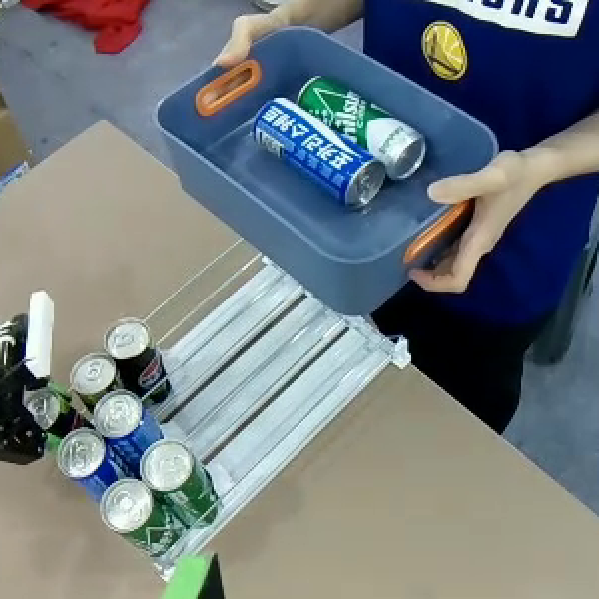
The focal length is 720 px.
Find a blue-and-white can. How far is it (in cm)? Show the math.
Pixel: (346, 168)
Opposite edges: (304, 172), (334, 130)
Size in the image = √((334 - 304)² + (172 - 130)²) = 52 px
Real size ≈ 4.7 cm
Depth = focal length × real size / size in the image = 720 × 4.7 / 52 = 65.1 cm
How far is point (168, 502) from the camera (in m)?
0.663
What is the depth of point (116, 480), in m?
0.686
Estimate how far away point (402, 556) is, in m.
0.749
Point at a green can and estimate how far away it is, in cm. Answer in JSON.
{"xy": [340, 108], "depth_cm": 65.1}
